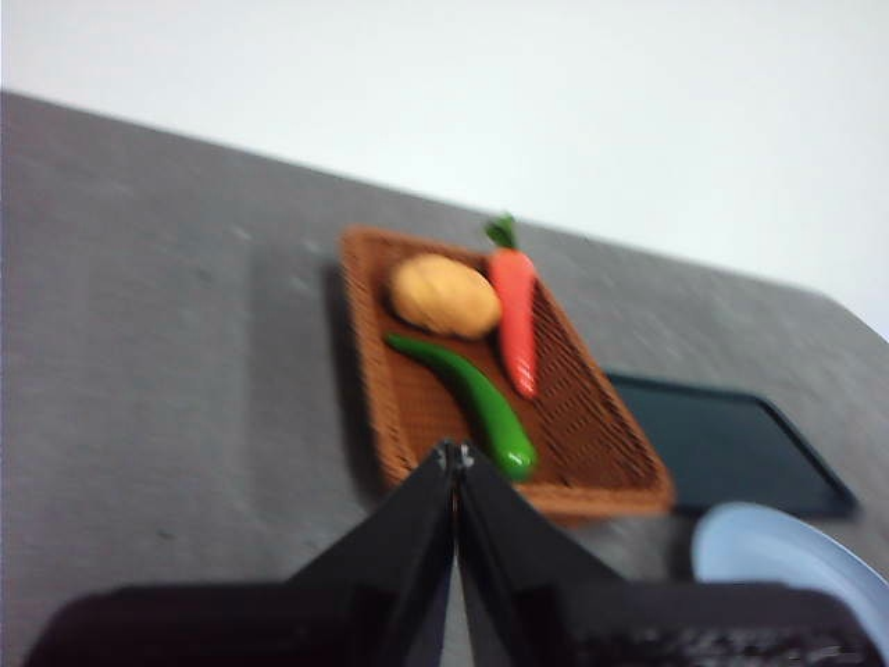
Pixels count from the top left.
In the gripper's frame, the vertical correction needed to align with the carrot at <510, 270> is 0.067 m down.
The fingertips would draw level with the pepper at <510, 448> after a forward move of 0.248 m.
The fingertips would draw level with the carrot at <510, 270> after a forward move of 0.424 m.
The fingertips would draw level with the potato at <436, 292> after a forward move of 0.372 m.
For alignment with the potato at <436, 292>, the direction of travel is left.
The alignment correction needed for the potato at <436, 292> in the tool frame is 0.015 m left and 0.072 m down.
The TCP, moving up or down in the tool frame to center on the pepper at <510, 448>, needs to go 0.139 m down.
